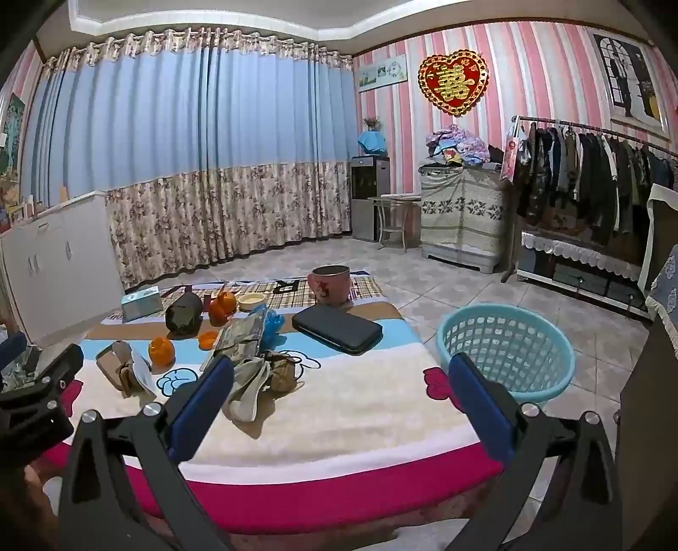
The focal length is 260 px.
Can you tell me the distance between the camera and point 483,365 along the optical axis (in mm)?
474

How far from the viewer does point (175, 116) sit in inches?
67.34

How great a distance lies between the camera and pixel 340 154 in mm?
3001

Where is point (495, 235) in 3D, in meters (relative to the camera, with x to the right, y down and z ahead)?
(1.258, -0.349, 1.830)

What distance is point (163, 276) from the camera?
7.015 feet

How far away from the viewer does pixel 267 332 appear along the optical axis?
39.4cm

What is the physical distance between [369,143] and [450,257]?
1.636m

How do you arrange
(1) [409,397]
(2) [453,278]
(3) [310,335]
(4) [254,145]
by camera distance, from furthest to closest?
(4) [254,145] → (2) [453,278] → (3) [310,335] → (1) [409,397]

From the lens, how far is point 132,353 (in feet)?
0.906

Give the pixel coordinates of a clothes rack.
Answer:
(593,169)

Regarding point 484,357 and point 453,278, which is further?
point 453,278

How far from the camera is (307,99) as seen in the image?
2.517m

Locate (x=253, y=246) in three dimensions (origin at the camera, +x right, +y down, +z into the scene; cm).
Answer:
(-92.5, -33.9, 268.7)

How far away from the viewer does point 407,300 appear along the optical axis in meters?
1.595

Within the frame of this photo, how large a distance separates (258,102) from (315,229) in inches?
64.42

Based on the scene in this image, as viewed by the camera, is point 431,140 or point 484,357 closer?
point 484,357

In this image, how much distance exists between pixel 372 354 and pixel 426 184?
7.067 feet

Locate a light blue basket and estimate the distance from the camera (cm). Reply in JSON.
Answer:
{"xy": [506, 352], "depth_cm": 44.1}

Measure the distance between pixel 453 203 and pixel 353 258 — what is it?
1044 millimetres
